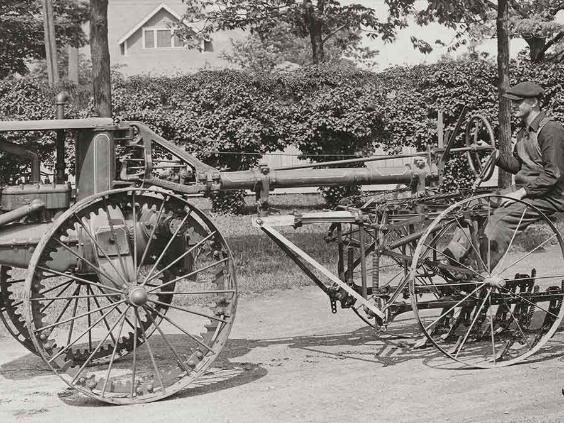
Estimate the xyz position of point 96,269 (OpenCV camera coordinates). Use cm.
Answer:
(-129, 40, 652)

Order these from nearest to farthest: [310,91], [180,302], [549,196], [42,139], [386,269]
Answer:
[549,196] < [180,302] < [386,269] < [42,139] < [310,91]

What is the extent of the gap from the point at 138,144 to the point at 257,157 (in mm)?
12935

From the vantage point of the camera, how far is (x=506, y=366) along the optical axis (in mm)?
7480

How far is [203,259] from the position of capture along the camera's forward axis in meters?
13.1

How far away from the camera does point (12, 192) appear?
22.9 feet

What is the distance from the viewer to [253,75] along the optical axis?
20.4 m

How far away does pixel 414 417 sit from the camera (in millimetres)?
6134

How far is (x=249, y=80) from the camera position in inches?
791

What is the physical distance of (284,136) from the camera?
20158mm

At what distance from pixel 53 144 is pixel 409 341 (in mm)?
11691

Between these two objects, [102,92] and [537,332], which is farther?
[102,92]

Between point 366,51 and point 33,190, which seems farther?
point 366,51

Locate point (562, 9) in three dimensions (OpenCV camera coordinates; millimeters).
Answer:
(6654, -4805, 22367)

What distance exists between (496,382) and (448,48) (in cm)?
1418

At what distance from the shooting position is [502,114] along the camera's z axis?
51.6 ft

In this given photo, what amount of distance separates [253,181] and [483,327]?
2.71 m

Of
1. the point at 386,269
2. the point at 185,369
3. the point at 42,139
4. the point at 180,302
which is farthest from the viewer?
the point at 42,139

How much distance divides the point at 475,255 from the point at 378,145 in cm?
1267

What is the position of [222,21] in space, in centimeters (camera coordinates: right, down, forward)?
(-159, -513, 2527)

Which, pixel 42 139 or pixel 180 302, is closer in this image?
pixel 180 302

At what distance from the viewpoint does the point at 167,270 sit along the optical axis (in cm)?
762

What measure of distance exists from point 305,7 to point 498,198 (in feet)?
60.1
